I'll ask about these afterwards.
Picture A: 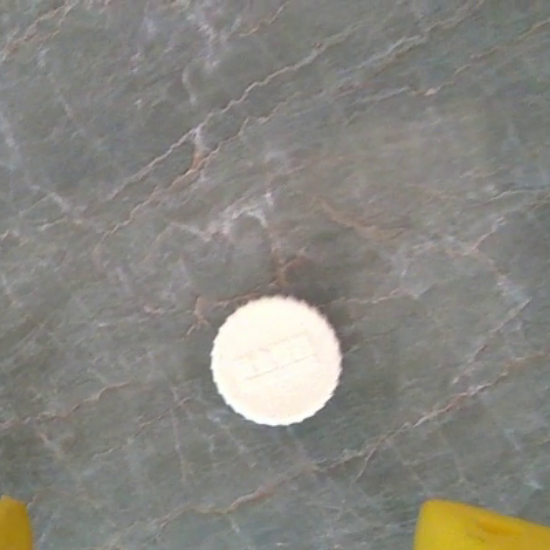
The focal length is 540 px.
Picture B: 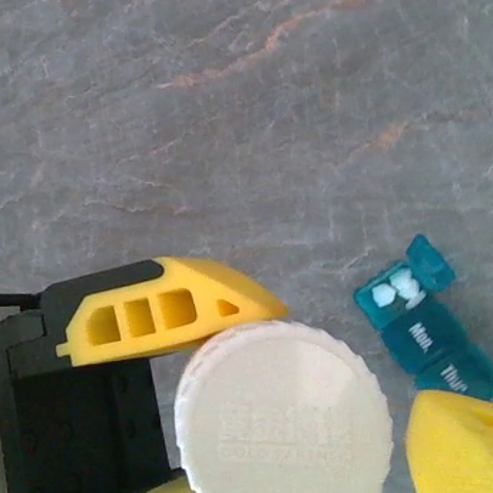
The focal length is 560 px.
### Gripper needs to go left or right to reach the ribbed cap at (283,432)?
right

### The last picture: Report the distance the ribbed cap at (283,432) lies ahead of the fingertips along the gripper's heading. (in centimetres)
0.6

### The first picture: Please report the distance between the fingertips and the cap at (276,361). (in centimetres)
8.1

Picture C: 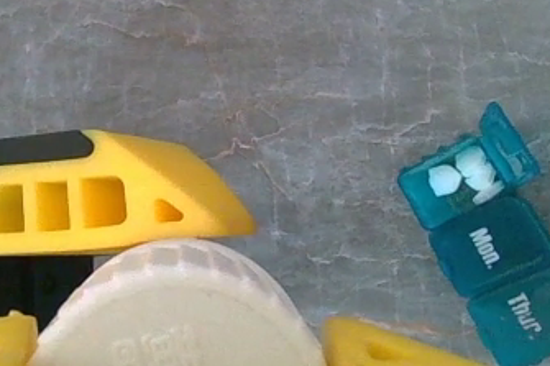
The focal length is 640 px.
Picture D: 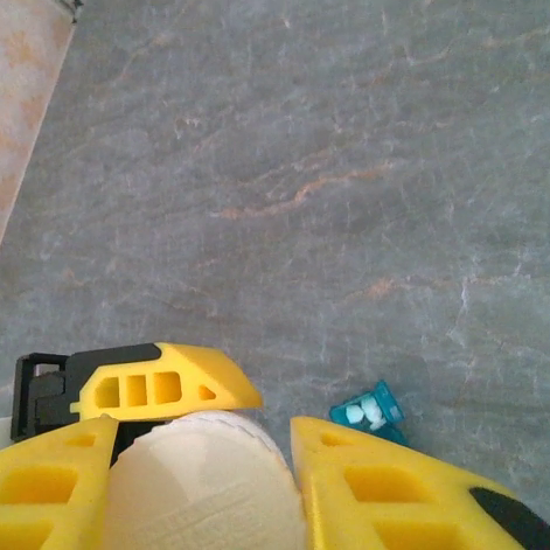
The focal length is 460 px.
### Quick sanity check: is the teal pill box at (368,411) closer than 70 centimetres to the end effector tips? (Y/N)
Y.

